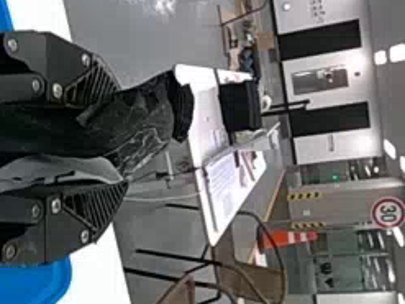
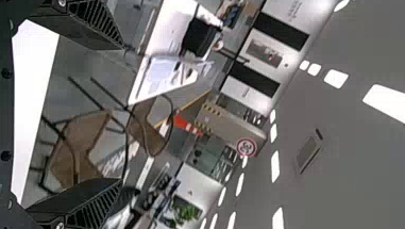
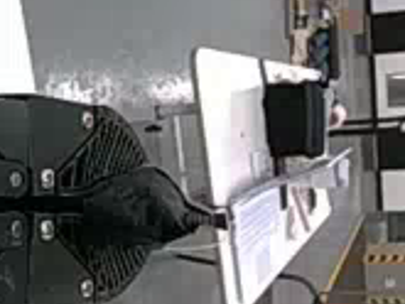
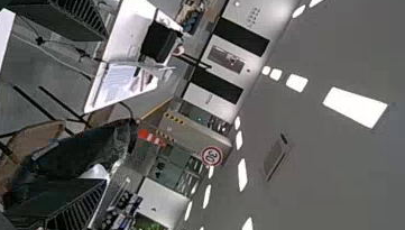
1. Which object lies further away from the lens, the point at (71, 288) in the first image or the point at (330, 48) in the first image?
The point at (330, 48) in the first image
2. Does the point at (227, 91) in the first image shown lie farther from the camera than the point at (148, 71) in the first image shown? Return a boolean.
False
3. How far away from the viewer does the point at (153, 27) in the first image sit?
Roughly 280cm
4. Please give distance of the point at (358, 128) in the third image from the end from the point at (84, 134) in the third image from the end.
Roughly 307cm
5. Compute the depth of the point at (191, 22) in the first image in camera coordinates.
Roughly 354cm
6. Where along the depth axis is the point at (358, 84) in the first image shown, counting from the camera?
Roughly 799cm
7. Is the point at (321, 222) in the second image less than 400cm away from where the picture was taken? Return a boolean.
True
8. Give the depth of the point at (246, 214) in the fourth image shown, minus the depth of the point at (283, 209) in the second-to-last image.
267cm
